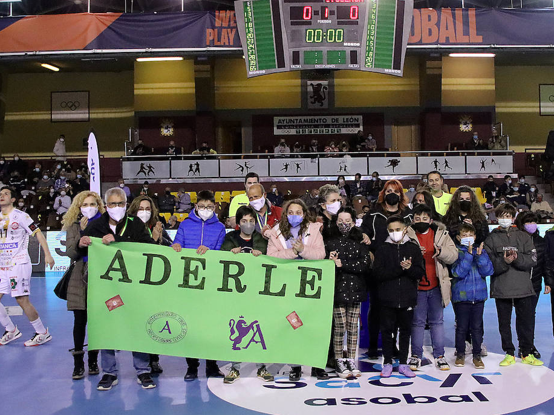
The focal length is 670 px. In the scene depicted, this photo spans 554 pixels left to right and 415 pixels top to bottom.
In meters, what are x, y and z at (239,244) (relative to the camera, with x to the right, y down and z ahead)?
(-0.36, 0.37, 6.66)

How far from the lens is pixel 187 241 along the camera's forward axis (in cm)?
687

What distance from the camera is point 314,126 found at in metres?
30.6

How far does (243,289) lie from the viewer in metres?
6.48

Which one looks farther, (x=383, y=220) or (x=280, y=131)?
(x=280, y=131)

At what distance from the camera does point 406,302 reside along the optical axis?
6182 millimetres

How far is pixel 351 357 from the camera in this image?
6.43m

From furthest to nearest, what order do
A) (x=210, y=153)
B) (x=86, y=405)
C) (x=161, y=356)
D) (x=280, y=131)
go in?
(x=280, y=131) > (x=210, y=153) > (x=161, y=356) > (x=86, y=405)

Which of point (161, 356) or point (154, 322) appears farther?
point (161, 356)

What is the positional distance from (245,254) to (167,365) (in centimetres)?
167

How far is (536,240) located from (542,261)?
0.91 feet

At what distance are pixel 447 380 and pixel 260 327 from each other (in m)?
1.82

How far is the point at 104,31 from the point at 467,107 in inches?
664

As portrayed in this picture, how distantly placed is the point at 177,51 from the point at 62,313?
30.6ft

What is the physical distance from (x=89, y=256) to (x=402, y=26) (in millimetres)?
12340

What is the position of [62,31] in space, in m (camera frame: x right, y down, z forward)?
(-5.78, -4.78, 18.40)

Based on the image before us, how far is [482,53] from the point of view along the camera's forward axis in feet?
60.3

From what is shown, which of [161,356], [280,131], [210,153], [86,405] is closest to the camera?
[86,405]

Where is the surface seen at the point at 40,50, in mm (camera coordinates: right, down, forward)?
(-6336, -4230, 18334)

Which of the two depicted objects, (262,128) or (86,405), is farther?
(262,128)

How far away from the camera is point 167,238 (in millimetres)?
7343

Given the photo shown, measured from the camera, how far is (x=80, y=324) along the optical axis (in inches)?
262

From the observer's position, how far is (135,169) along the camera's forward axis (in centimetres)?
2492
